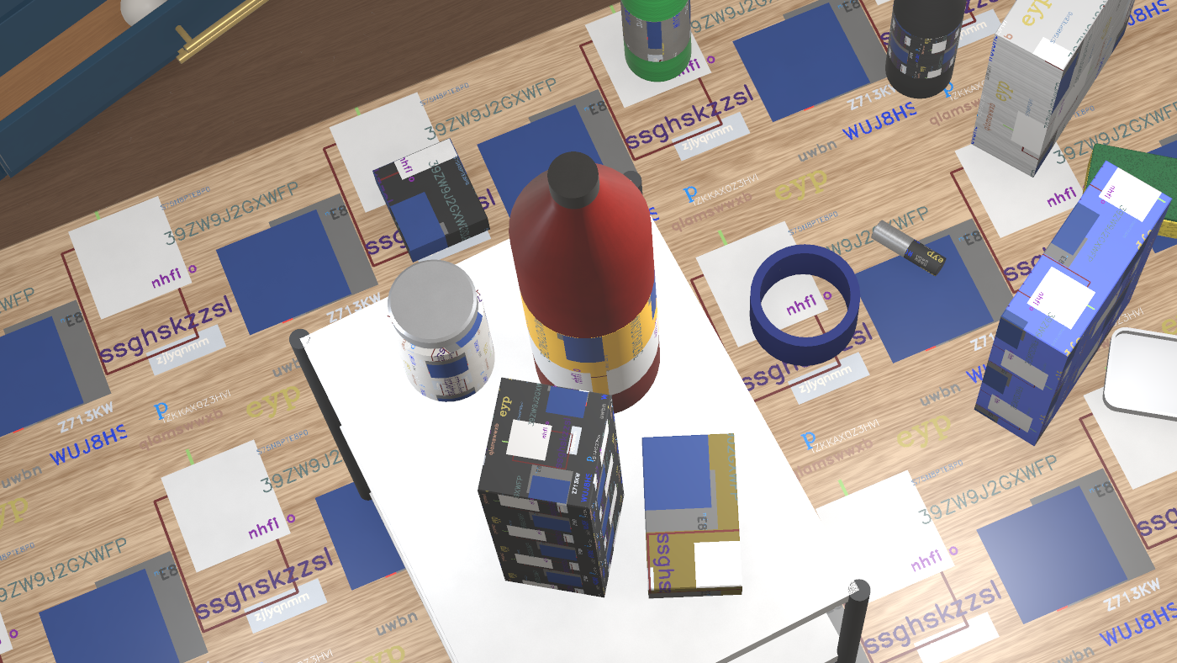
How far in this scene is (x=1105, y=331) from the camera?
2.110m

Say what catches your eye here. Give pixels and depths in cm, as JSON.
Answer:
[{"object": "box", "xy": [552, 485], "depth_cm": 151.9}]

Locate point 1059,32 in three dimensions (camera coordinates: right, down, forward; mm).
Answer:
(376, -239, 2017)

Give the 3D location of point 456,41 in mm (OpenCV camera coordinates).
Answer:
(-165, -361, 3153)

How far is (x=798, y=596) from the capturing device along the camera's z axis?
1.703m

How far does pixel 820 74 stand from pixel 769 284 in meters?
0.210

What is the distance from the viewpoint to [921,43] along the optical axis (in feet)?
7.010

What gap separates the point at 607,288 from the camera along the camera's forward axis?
60.57 inches

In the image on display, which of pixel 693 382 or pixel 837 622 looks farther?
pixel 837 622

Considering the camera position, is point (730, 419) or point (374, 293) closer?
point (730, 419)

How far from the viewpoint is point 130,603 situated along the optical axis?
2.108 meters

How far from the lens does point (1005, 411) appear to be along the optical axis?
2.089 meters

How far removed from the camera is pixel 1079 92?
85.89 inches

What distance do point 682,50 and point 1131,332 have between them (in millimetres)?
458

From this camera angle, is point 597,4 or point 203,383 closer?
point 203,383

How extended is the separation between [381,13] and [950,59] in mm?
1155

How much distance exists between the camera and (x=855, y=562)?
2089mm

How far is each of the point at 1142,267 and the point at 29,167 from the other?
1563 millimetres
